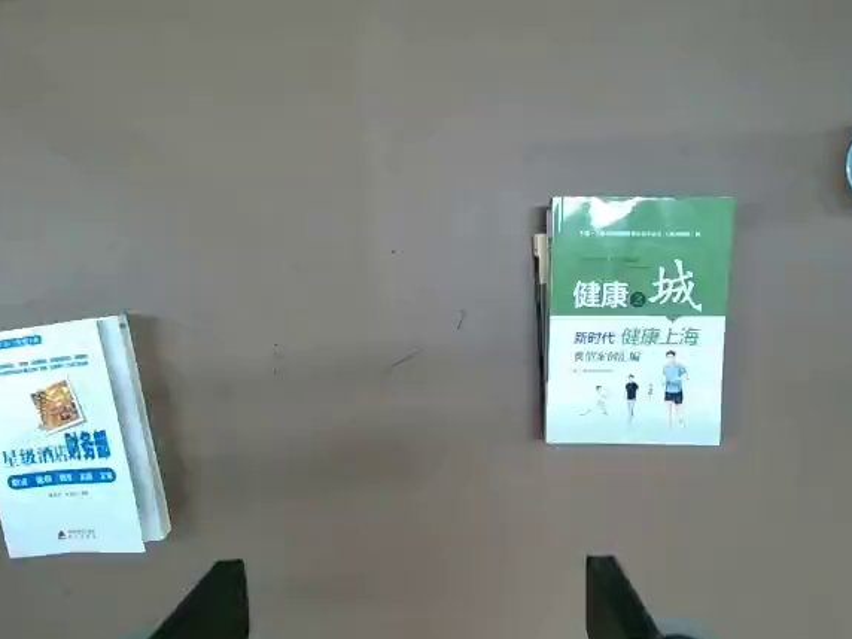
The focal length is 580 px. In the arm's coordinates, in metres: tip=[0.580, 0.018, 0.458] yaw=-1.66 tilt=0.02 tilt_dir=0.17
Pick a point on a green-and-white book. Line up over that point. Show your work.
Green-and-white book: pixel (635, 318)
Going straight down, the gripper lands at: (448, 368)
Error right in the picture ≈ 0.180 m
Error up in the picture ≈ 0.052 m
Picture right, in the arm's axes = (cos(yaw), sin(yaw)) = (cos(-1.66), sin(-1.66)) = (-0.089, -0.996)
Picture up, in the arm's axes = (-sin(yaw), cos(yaw)) = (0.996, -0.089)
Move = error right · picture right + error up · picture up = 0.180 · (-0.089, -0.996) + 0.052 · (0.996, -0.089) = (0.036, -0.184) m
Goal = tip + move = (0.580, 0.018) + (0.036, -0.184) = (0.616, -0.166) m
Distance to move = √(0.036² + (-0.184)²) = 0.187 m
Lined up to begin with (within 0.02 m)? 0.187 ≥ 0.02, so no
